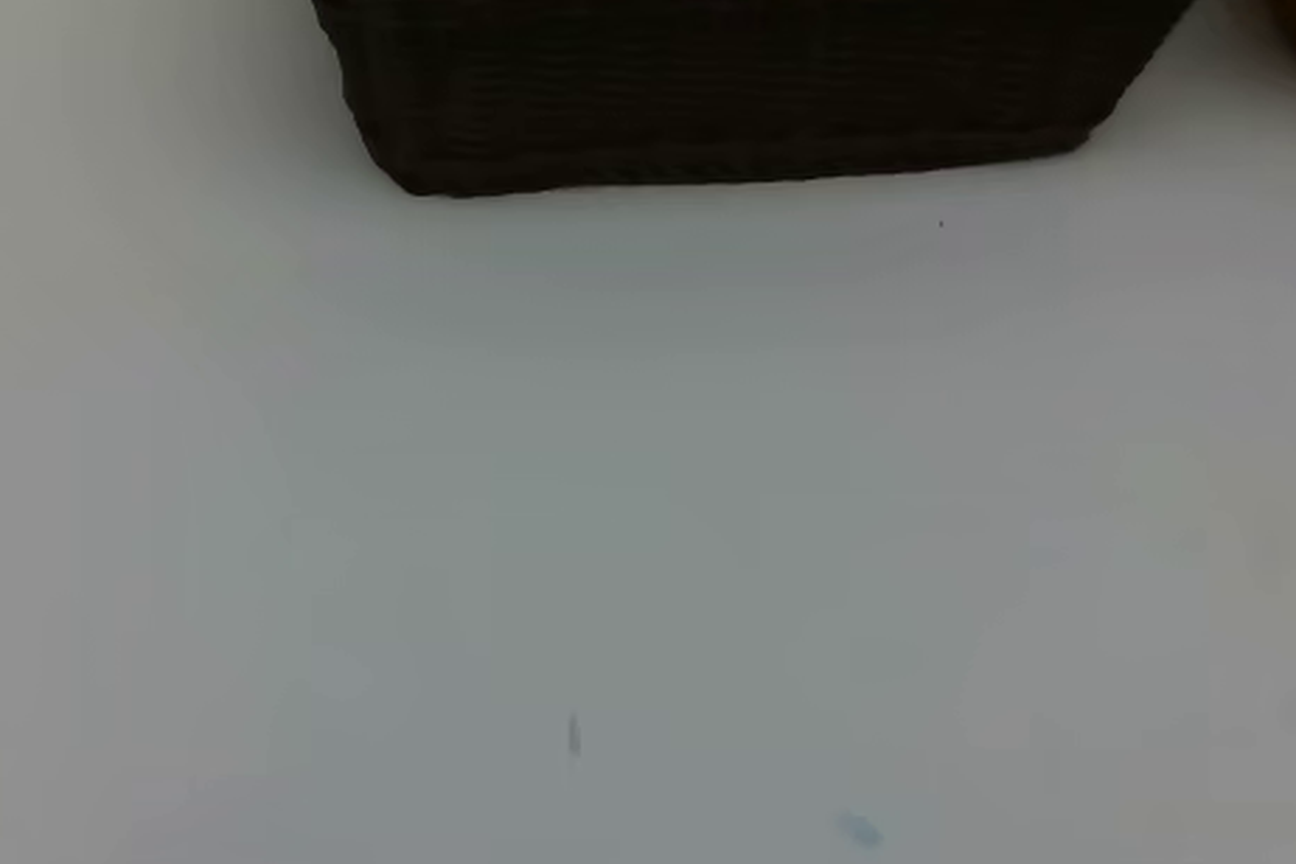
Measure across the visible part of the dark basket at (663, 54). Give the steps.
True size ≈ 24.5 cm
Opposite edges: (324, 23), (1171, 23)
Size in pixels = 1171 − 324 = 847 px
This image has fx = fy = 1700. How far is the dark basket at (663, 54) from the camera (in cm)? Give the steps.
Distance from the camera = focal length × true size ÷ size in pixels = 1700 × 24.5 ÷ 847 = 49.2 cm
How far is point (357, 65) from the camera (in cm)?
48.9
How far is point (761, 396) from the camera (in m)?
0.49
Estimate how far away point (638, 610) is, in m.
0.45
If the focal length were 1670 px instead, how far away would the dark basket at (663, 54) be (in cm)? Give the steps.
Distance from the camera = focal length × true size ÷ size in pixels = 1670 × 24.5 ÷ 847 = 48.3 cm
